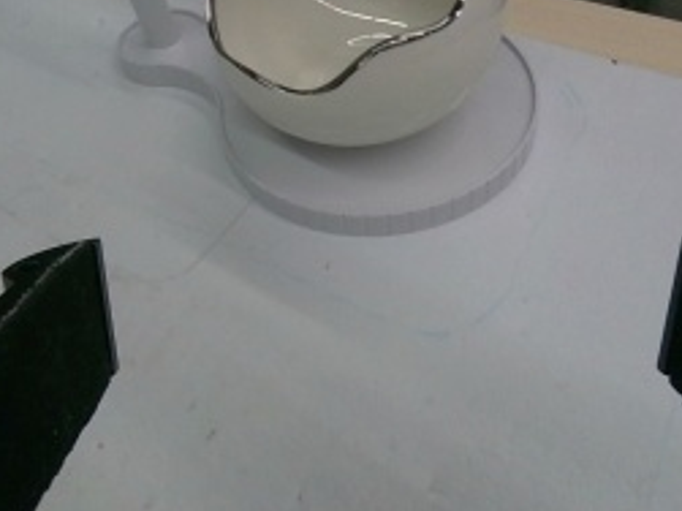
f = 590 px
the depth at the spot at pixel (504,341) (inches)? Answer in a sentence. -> I'd say 9.5 in.
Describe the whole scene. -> A pale, shiny bowl with a wavy dark rim sits on a light grey round base at the top of the view. The base rests on a white surface with faint lines and small specks, and a strip of light wood-coloured surface shows at the top right. Dark gripper fingers come in from the left and right edges.
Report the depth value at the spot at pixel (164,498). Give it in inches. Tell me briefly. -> About 8.5 in.
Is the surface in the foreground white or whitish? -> Yes, the surface in the foreground is whitish.
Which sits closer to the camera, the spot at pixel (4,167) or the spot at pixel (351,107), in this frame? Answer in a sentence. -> The spot at pixel (351,107) is closer.
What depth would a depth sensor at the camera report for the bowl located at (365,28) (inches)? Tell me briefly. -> About 12.2 in from the camera.
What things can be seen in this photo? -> A pale bowl with a dark wavy rim, a light grey round base, a white surface, and two dark gripper fingers are in view.
